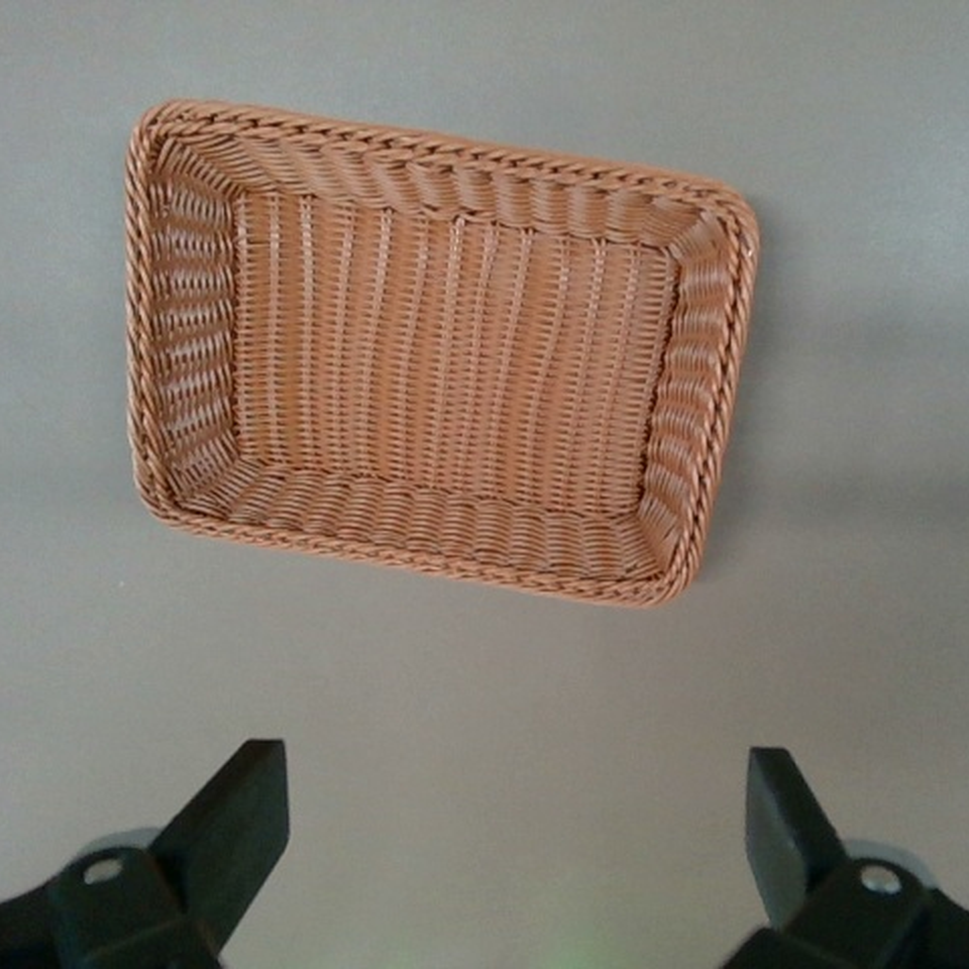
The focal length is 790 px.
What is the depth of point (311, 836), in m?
0.611
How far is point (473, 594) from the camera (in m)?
0.547
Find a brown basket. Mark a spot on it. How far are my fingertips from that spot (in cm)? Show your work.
Where the fingertips would meet: at (518, 789), depth ≈ 16.4 cm
Brown basket: at (424, 352), depth ≈ 49.4 cm
Ahead = object depth - fingertip depth = 49.4 - 16.4 = 33.0 cm
Right of the fingertips ≈ -8.0 cm
Down from the fingertips ≈ -15.1 cm
Total distance = √(ahead² + right² + down²) = √(33.0² + (-8.0)² + (-15.1)²) = 37.2 cm
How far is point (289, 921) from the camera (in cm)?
63.6
